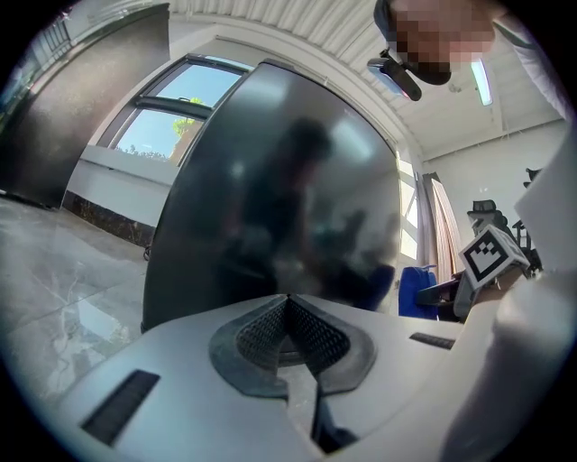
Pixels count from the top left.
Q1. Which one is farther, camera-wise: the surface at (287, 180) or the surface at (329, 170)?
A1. surface at (329, 170)

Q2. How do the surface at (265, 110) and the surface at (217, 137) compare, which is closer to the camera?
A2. surface at (217, 137)

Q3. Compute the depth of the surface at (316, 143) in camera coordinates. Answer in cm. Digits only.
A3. 17.0

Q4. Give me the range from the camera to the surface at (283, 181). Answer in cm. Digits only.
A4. 14.6

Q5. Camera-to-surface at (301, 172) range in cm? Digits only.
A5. 15.7

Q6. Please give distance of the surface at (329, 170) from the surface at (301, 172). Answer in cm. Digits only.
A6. 4.7

